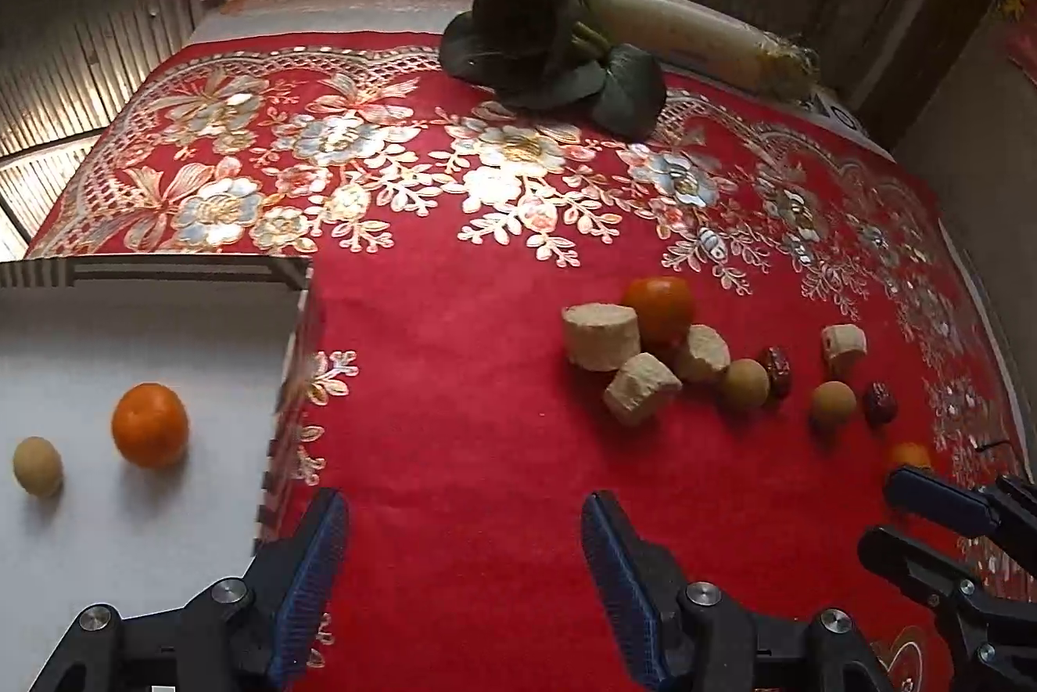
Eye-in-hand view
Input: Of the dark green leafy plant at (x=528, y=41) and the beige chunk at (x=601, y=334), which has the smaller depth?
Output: beige chunk
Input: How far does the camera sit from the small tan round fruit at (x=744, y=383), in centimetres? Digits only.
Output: 18.9
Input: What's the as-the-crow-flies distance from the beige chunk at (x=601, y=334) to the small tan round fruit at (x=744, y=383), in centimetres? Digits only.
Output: 7.5
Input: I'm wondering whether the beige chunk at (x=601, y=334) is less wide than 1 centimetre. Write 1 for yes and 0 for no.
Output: 0
